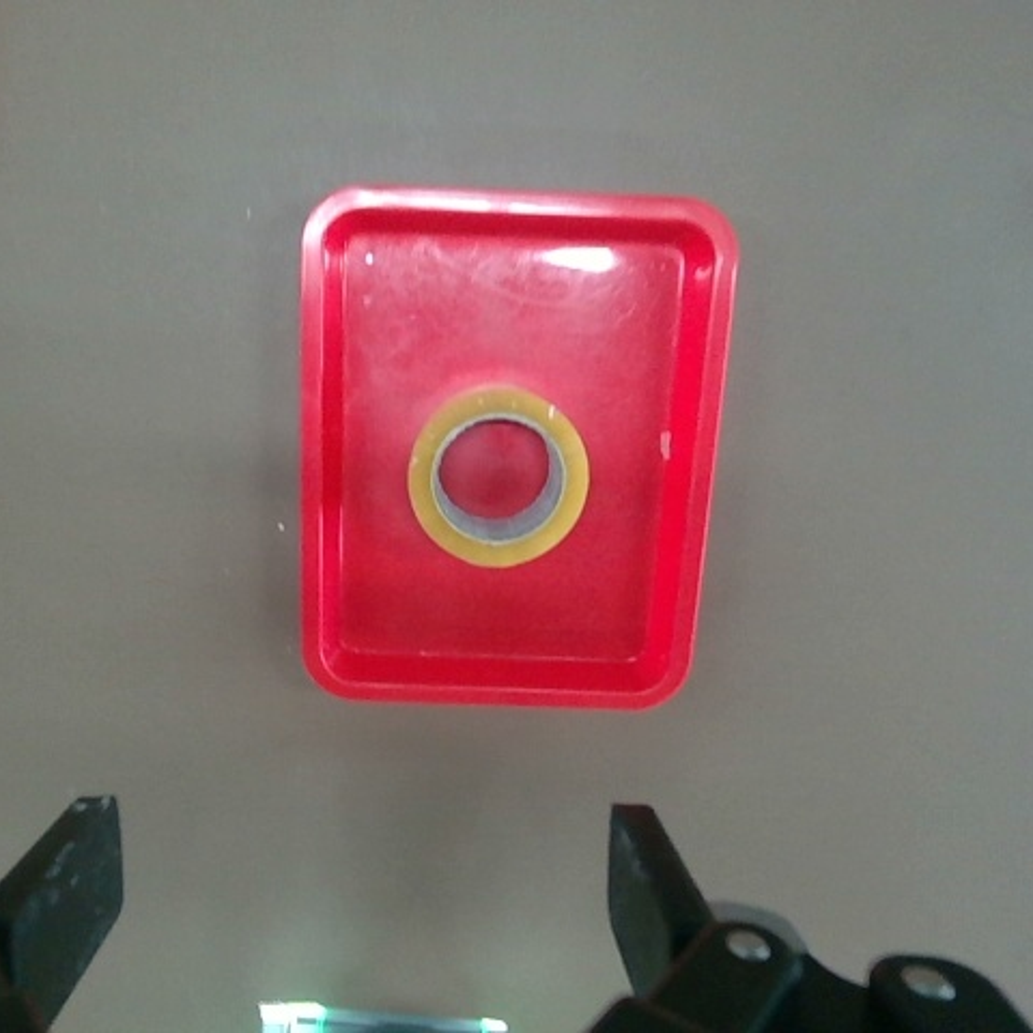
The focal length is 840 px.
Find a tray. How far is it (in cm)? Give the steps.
Location: (345, 644)
Edge pixels: (505, 702), (521, 195)
Span in the image = sqrt((521 - 505)**2 + (702 - 195)**2) = 507 px
True span ~ 33.0 cm
Distance = focal length * true span / span in the image = 840 * 33.0 / 507 = 54.7 cm
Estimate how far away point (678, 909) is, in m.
0.115
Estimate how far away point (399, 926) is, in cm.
65.6
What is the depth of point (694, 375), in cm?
53.6
